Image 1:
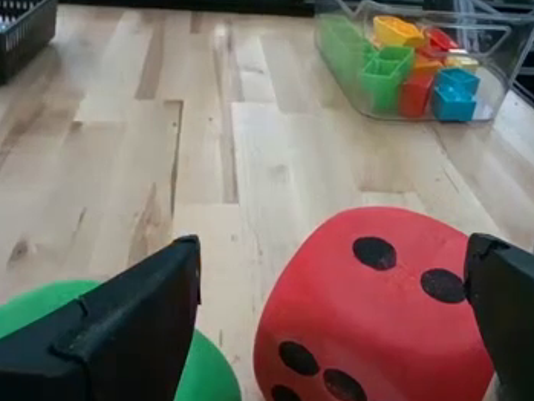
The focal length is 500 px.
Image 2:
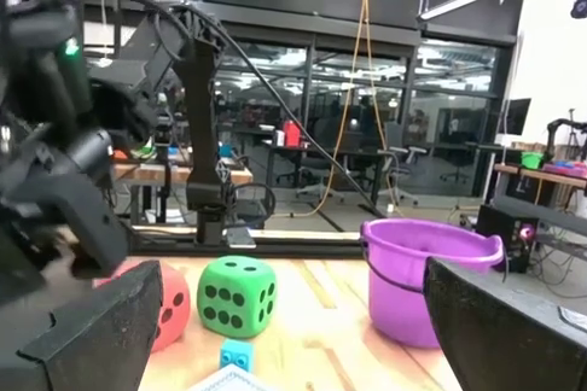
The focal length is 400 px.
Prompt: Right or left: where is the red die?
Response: left

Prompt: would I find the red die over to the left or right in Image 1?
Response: right

